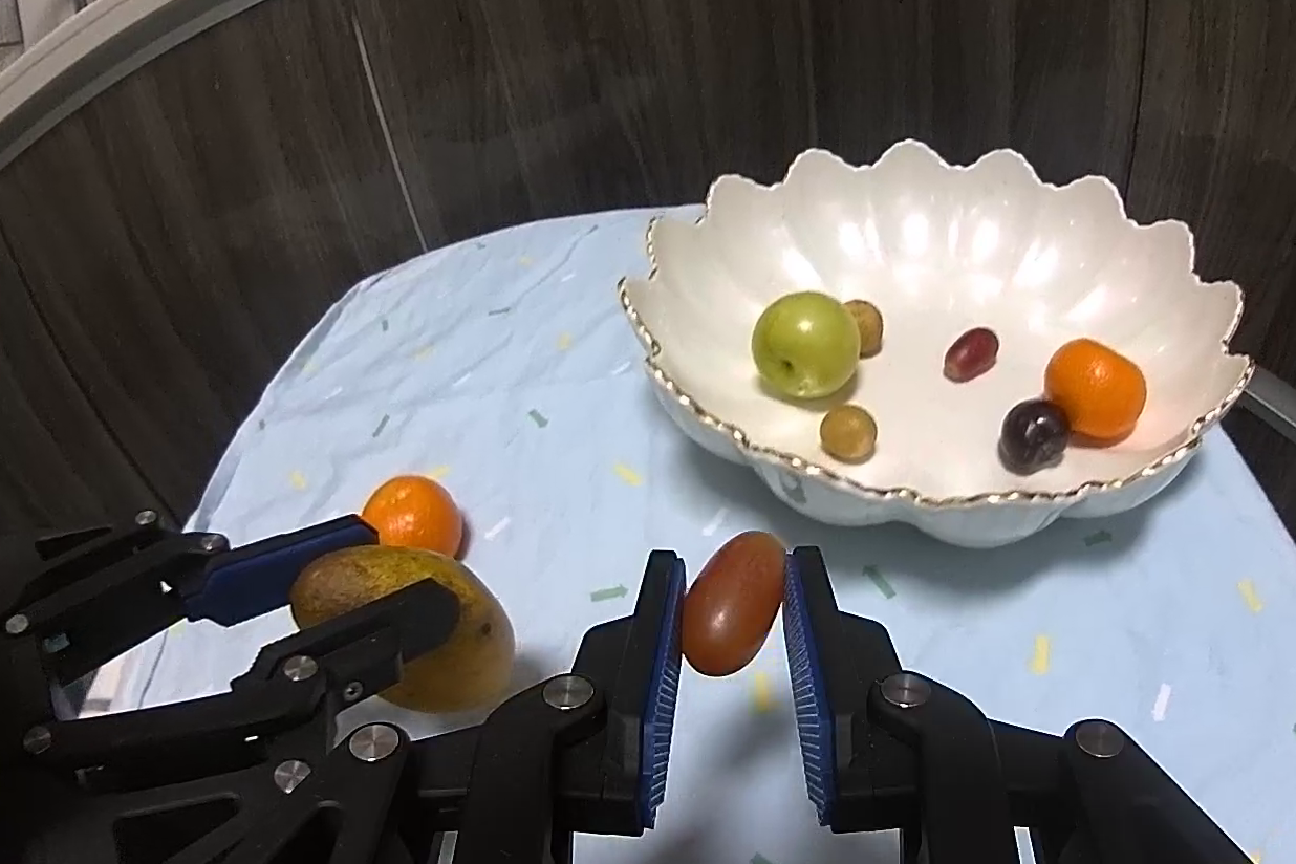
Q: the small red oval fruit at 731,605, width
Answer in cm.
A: 1.6 centimetres
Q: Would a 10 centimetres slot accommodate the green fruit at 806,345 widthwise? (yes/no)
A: yes
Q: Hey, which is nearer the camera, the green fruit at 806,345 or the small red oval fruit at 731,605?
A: the small red oval fruit
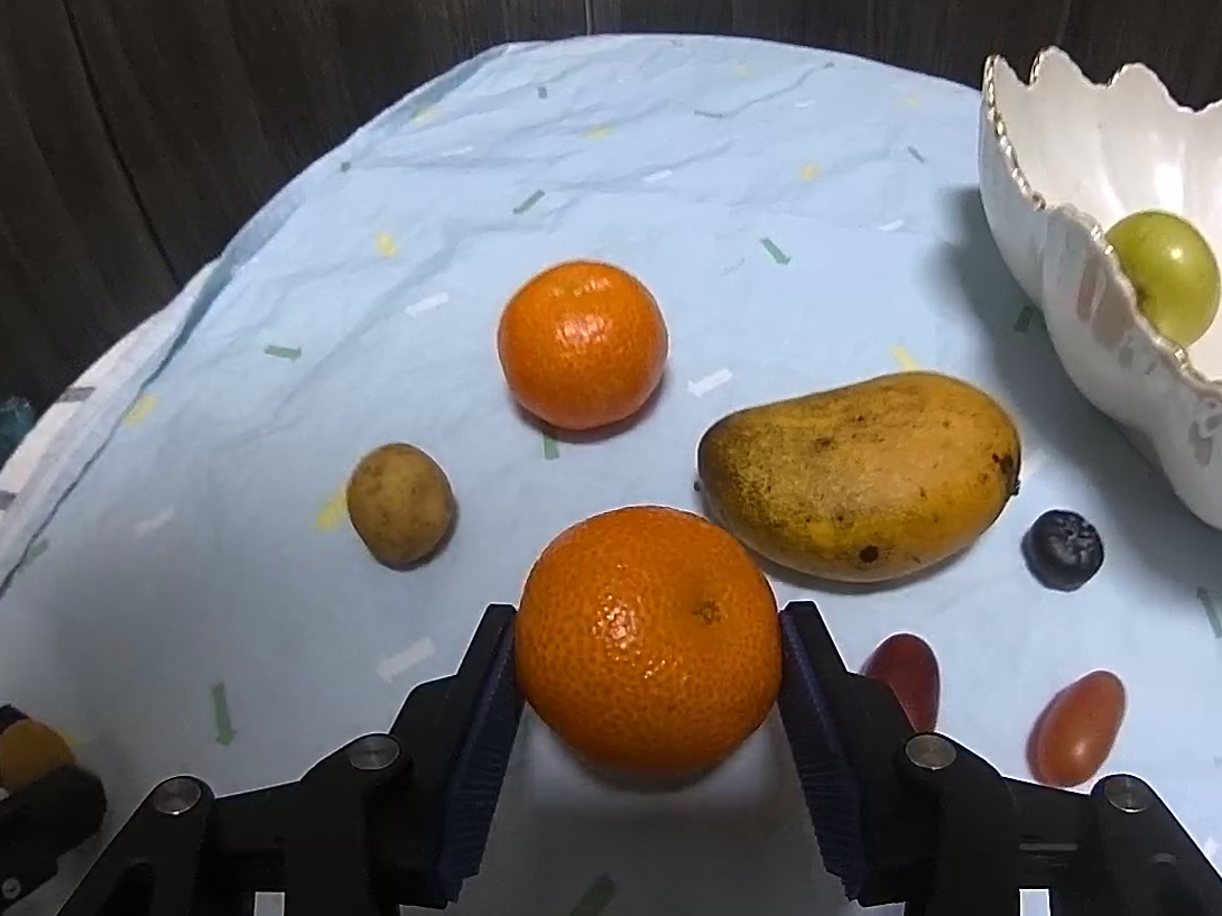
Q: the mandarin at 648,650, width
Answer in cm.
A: 4.5 centimetres
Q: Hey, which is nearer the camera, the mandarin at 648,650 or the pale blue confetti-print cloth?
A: the mandarin
